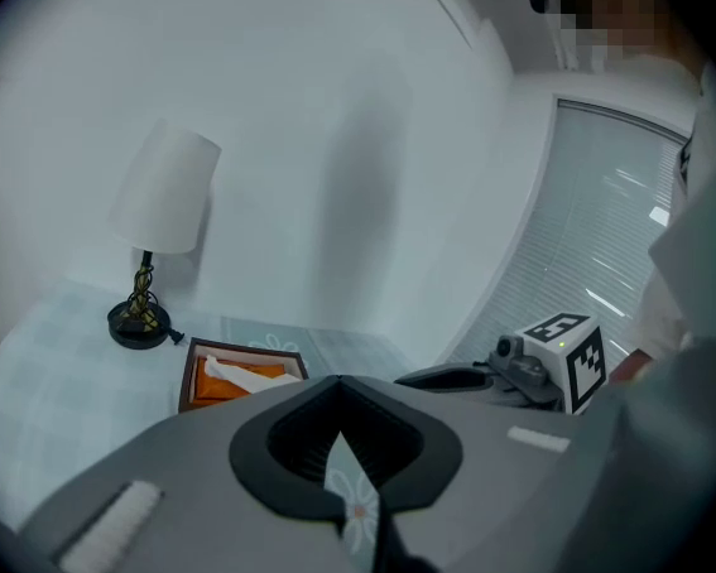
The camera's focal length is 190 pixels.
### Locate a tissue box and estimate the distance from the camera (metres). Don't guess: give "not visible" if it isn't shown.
x=244, y=378, 0.224 meters

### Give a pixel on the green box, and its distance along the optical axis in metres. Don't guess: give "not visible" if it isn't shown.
not visible

